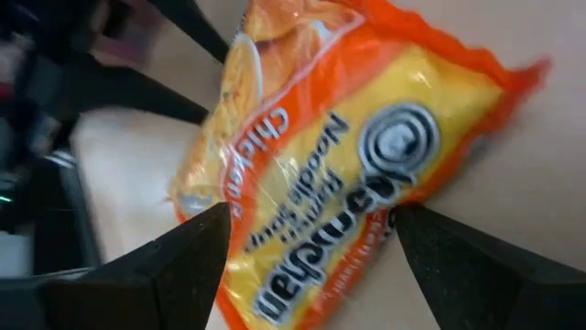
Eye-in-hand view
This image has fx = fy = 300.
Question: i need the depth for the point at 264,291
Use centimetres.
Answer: around 10.9 cm

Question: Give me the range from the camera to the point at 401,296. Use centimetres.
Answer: around 9.2 cm

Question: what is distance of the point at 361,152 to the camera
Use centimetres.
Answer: around 8.9 cm

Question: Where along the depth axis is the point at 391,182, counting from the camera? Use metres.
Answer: around 0.087 m

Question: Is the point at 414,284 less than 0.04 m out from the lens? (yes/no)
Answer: no

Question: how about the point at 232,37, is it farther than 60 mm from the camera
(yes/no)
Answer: yes

